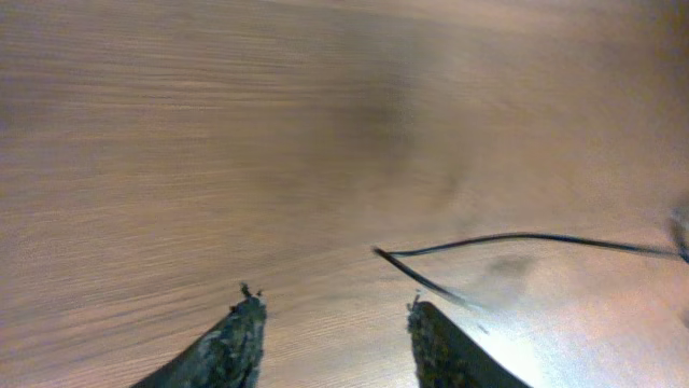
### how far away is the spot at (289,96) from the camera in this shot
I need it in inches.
12.0 in from the camera.

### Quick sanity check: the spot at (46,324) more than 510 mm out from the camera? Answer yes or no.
no

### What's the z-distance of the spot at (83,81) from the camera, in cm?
25.3 cm, roughly.

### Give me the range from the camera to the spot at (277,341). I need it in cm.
The spot at (277,341) sits about 26.0 cm away.

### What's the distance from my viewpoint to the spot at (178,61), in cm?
The spot at (178,61) sits about 28.0 cm away.

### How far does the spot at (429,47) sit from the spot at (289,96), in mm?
Looks like 171 mm.

